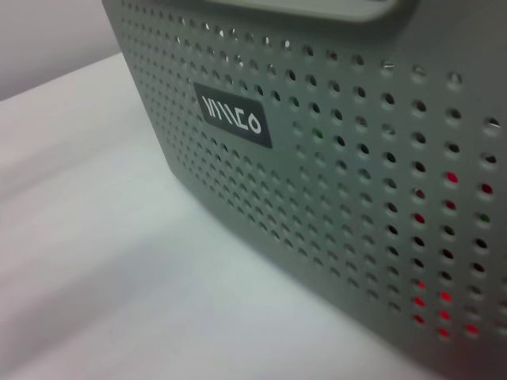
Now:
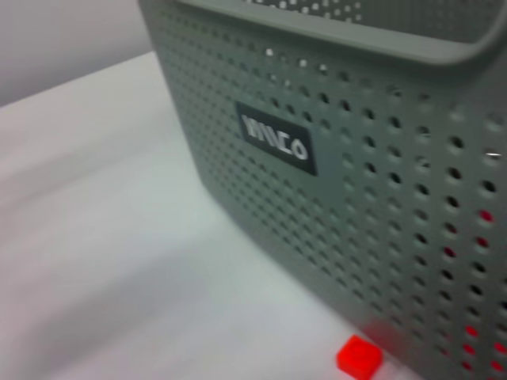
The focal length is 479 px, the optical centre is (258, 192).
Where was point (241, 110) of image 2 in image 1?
[200, 91]
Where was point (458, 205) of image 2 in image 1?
[395, 160]
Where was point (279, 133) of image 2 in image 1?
[235, 110]
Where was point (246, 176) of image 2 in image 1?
[210, 158]
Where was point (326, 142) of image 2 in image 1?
[278, 113]
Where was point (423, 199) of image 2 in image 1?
[365, 158]
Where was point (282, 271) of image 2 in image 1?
[250, 251]
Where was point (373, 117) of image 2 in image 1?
[315, 83]
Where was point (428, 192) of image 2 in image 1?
[368, 151]
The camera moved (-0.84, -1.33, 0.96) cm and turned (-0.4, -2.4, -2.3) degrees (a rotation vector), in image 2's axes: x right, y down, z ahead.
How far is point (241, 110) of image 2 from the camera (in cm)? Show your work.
Match in image 1: (200, 91)
Lens distortion: small
Without the rotation = (200, 91) rotated by (0.4, 2.4, 2.3) degrees = (224, 86)
Shift in y = 86 - 110 = -24 px
Pixels from centre = 86 - 192 = -106 px
Depth = (focal length * move down - pixels from centre * move ahead) / shift = (479 * (-1.33) - (-106) * 0.96) / (-24) = (-637.07 - (-101.76)) / (-24) = -535.31 / (-24) = 22.3 cm
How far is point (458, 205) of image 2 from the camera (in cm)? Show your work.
Match in image 1: (395, 160)
Lens distortion: small
Without the rotation = (395, 160) rotated by (0.4, 2.4, 2.3) degrees = (418, 162)
Shift in y = 162 - 205 = -43 px
Pixels from centre = 162 - 192 = -30 px
Depth = (focal length * move down - pixels from centre * move ahead) / shift = (479 * (-1.33) - (-30) * 0.96) / (-43) = (-637.07 - (-28.8)) / (-43) = -608.27 / (-43) = 14.1 cm
